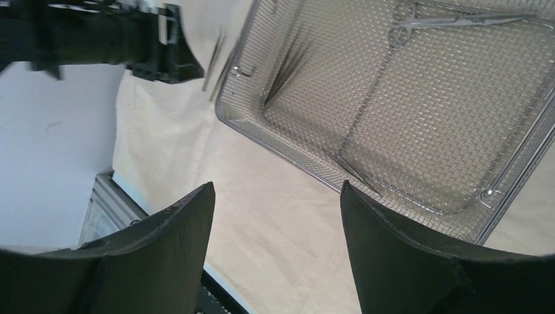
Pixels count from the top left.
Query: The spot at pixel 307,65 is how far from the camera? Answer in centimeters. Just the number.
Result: 40.0
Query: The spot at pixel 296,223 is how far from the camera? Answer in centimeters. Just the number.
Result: 40.1
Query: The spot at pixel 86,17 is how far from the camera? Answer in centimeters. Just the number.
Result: 29.2
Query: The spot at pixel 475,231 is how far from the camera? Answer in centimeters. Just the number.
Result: 24.3
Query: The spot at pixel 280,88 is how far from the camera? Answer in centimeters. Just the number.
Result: 42.3
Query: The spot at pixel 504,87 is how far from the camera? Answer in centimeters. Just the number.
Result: 27.9
